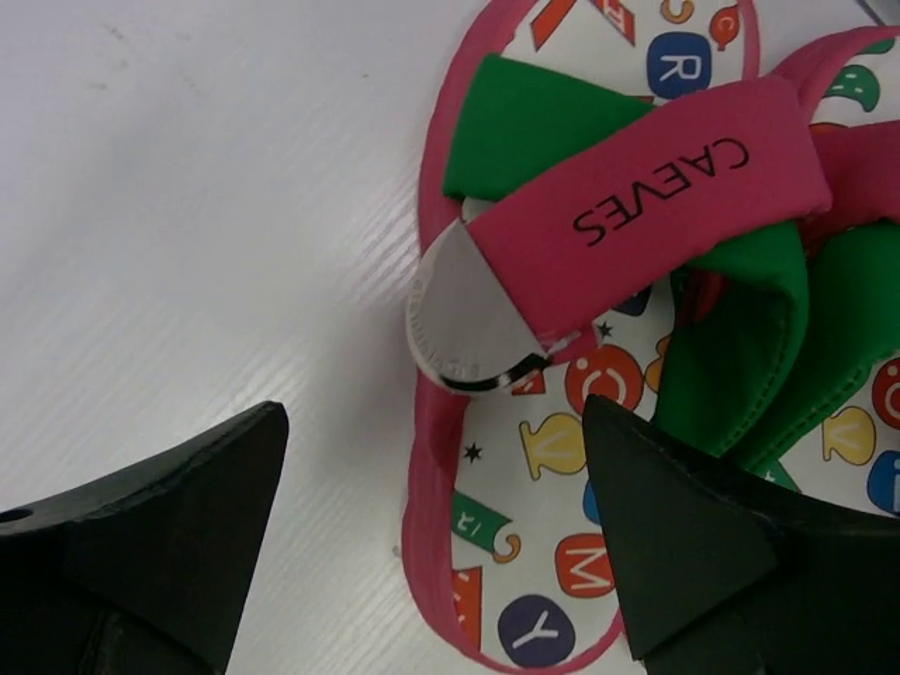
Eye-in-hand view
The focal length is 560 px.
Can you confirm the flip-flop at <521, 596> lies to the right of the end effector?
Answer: yes
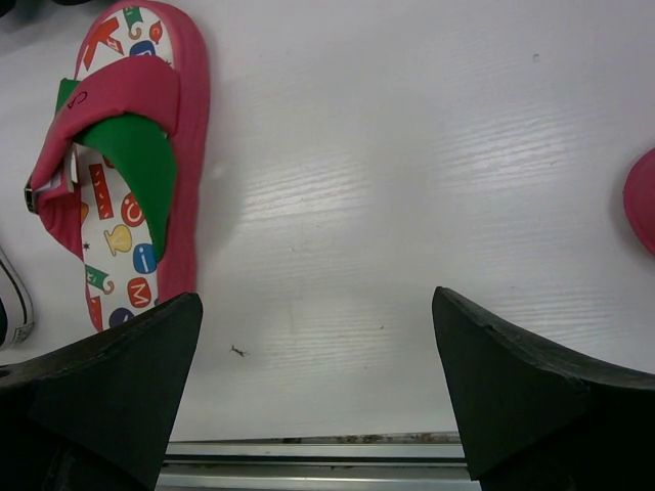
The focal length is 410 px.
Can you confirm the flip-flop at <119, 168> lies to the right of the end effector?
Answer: no
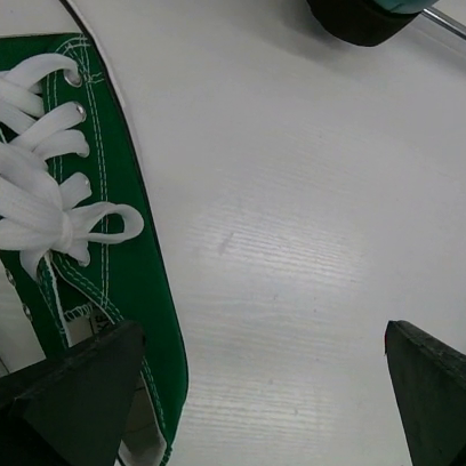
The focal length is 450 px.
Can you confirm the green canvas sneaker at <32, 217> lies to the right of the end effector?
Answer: no
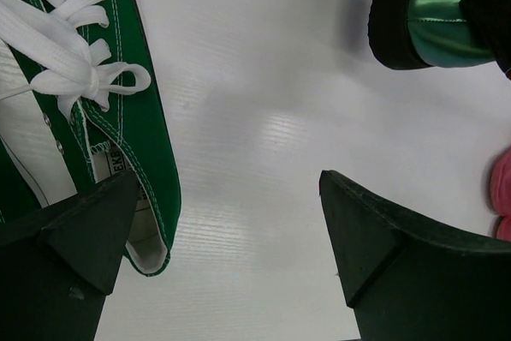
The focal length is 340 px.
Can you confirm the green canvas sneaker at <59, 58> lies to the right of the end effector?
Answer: no
